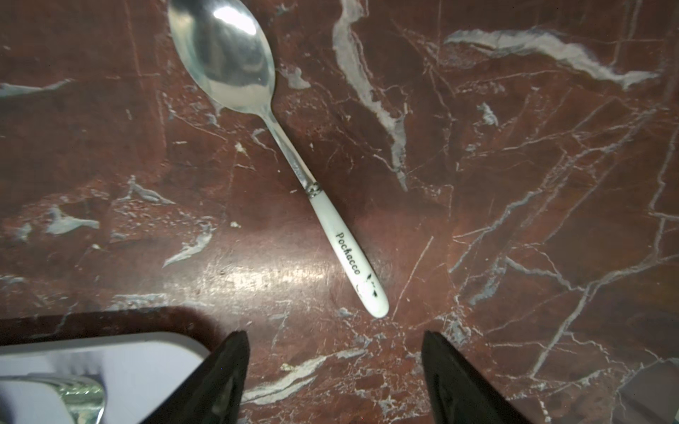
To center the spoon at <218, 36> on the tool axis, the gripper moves 50 millimetres left and 103 millimetres up.
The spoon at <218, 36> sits 128 millimetres from the gripper's fingertips.
